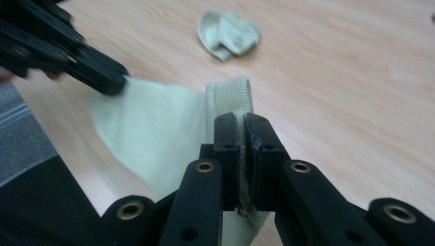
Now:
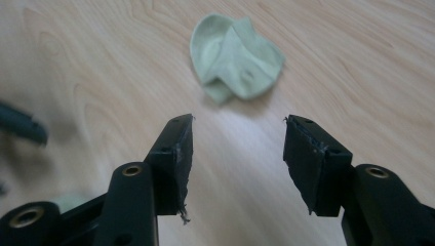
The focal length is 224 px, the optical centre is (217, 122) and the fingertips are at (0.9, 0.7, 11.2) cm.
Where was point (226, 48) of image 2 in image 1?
[221, 28]
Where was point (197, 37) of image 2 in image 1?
[201, 26]
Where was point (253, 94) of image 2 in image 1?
[244, 49]
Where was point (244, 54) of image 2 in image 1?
[234, 31]
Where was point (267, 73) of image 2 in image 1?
[250, 38]
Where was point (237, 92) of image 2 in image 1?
[233, 50]
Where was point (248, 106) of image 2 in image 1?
[242, 60]
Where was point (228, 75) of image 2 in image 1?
[226, 42]
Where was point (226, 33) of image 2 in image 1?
[219, 21]
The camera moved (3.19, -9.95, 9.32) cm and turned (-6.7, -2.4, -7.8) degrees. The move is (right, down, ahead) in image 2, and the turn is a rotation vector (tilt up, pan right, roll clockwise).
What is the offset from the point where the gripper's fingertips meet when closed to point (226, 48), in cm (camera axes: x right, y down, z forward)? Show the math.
Same point in image 1: (221, 28)
Lens distortion: small
Corrected for the turn = (221, 28) rotated by (6.7, 2.4, 7.8) degrees = (246, -3)
Disparity in y = -3 - 48 = -51 px
Pixels from centre = -3 - 122 = -125 px
Depth = (focal length * move down - pixels from centre * move ahead) / disparity = (224 * (-9.95) - (-125) * 9.32) / (-51) = (-2228.8 - (-1165)) / (-51) = -1063.8 / (-51) = 20.9 cm
Right of the camera = (x - centre x) * depth / focal length = (226 - 217) * 20.9 / 224 = 0.8 cm
Down from the camera = (y - centre y) * depth / focal length = (48 - 122) * 20.9 / 224 = -6.9 cm
Offset = (right, down, depth) - fingertips = (0.8, -6.9, 20.9) - (0.9, 0.7, 11.2) = (-0.1, -7.6, 9.7) cm
Between the fingers? no
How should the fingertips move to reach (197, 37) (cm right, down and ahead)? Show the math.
Same point in image 1: (201, 26)
Lens distortion: small
Corrected for the turn = (201, 26) rotated by (6.7, 2.4, 7.8) degrees = (226, -7)
Disparity in y = -7 - 37 = -44 px
Pixels from centre = -7 - 122 = -129 px
Depth = (focal length * move down - pixels from centre * move ahead) / disparity = (224 * (-9.95) - (-129) * 9.32) / (-44) = (-2228.8 - (-1202.28)) / (-44) = -1026.52 / (-44) = 23.3 cm
Right of the camera = (x - centre x) * depth / focal length = (197 - 217) * 23.3 / 224 = -2.1 cm
Down from the camera = (y - centre y) * depth / focal length = (37 - 122) * 23.3 / 224 = -8.8 cm
Offset = (right, down, depth) - fingertips = (-2.1, -8.8, 23.3) - (0.9, 0.7, 11.2) = (-3.0, -9.5, 12.1) cm
Between the fingers? no
